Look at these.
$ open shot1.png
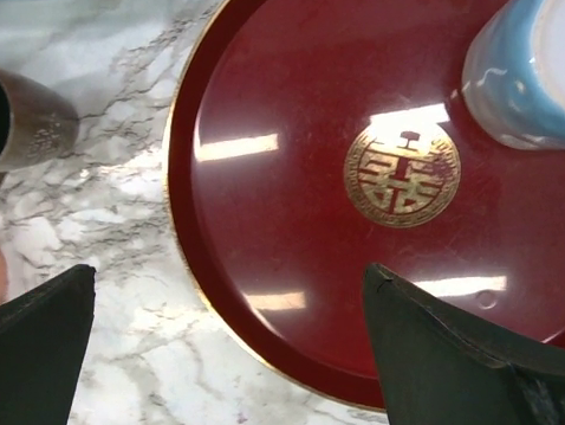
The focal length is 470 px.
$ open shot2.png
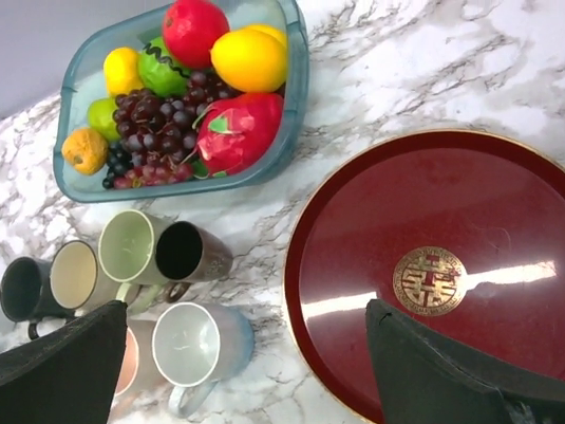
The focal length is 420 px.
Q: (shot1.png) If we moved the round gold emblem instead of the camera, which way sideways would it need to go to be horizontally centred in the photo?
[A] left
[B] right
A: A
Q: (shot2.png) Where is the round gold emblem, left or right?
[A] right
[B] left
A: A
